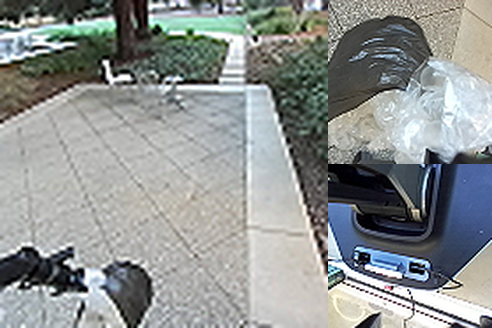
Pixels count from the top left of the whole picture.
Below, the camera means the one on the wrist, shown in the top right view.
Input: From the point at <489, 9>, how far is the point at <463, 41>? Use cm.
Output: approx 55.1 centimeters
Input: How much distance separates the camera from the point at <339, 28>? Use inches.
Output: About 38.0 inches from the camera.
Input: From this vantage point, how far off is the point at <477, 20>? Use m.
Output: Maybe 1.513 meters.
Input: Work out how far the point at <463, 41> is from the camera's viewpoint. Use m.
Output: Around 1.396 meters.
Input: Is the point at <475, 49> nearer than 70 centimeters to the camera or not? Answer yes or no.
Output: no
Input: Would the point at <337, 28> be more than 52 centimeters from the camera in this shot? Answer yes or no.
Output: yes
